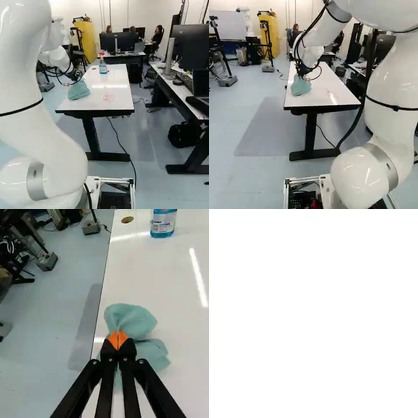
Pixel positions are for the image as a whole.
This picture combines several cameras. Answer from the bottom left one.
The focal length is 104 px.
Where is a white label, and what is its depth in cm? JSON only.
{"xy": [163, 223], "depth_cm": 45.4}
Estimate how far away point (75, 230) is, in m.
2.441
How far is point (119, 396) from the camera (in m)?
0.253
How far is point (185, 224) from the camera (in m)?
0.512
